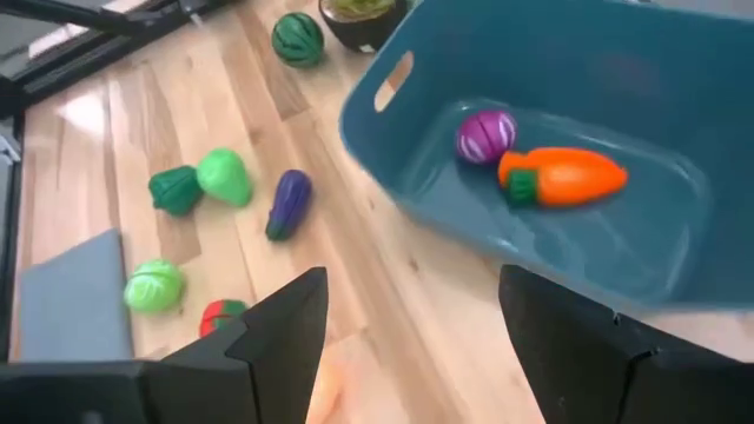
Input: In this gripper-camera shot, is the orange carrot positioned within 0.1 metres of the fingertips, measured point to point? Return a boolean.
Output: false
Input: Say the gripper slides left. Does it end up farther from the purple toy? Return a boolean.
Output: true
